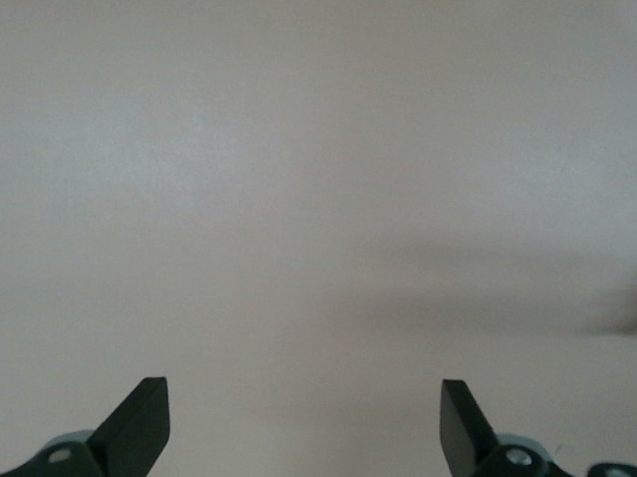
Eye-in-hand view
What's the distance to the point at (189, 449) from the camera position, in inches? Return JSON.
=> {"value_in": 25.7}
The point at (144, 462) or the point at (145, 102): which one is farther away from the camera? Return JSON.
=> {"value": "point at (145, 102)"}
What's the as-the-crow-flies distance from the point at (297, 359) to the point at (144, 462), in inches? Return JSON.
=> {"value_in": 20.5}
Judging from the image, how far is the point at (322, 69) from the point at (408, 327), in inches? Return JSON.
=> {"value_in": 14.5}
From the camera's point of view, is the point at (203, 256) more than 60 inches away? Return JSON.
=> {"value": false}
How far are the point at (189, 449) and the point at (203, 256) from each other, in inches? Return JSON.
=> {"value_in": 10.8}
